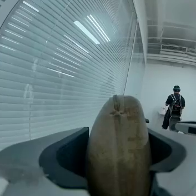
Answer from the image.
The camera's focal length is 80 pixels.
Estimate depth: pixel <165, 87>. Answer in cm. 241.7 cm
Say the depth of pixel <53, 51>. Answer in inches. 10.6 in
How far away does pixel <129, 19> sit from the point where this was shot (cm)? 68.4 cm
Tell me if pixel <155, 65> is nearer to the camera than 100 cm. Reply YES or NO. NO
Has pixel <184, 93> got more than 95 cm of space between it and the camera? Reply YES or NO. YES
